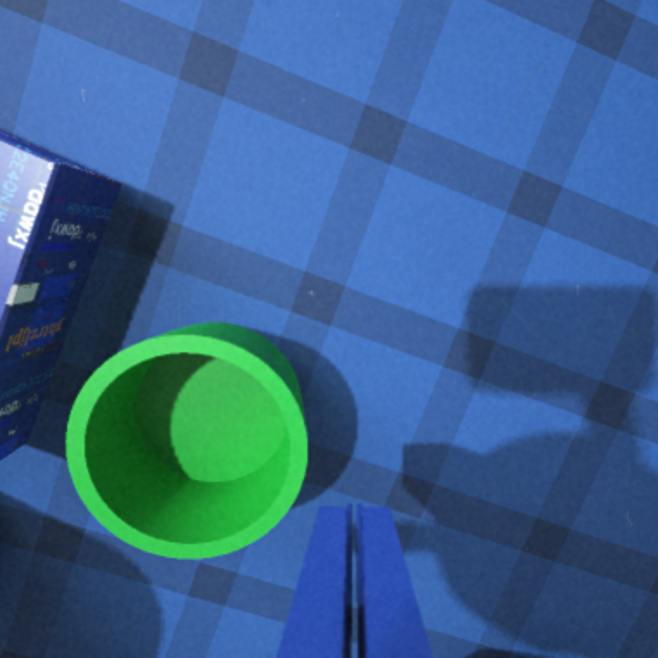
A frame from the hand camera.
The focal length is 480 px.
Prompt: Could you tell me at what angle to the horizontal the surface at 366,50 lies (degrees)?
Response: Roughly 0°.

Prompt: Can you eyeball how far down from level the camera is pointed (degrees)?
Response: Roughly 80°.

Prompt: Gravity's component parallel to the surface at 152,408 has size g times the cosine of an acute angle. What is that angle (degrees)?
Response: Roughly 90°.

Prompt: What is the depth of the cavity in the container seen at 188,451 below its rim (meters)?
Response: Roughly 0.03 m.

